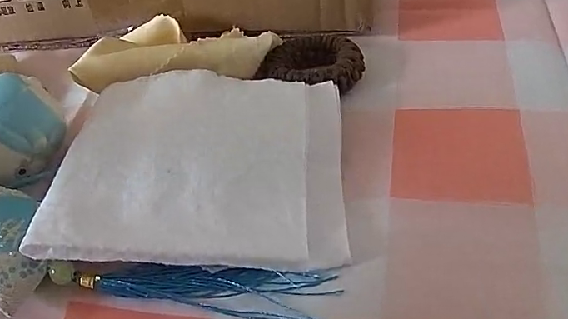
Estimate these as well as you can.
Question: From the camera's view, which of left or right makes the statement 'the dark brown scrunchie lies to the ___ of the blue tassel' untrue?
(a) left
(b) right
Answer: (a) left

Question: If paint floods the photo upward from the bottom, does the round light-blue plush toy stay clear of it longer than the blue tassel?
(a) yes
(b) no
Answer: (a) yes

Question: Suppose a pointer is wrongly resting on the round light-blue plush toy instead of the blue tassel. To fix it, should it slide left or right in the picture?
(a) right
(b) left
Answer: (a) right

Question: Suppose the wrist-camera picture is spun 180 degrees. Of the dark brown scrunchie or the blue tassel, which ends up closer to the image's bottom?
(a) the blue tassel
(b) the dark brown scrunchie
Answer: (b) the dark brown scrunchie

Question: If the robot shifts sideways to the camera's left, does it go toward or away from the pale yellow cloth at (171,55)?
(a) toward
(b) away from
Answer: (a) toward

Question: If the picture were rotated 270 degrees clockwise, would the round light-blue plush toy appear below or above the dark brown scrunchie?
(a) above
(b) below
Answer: (b) below

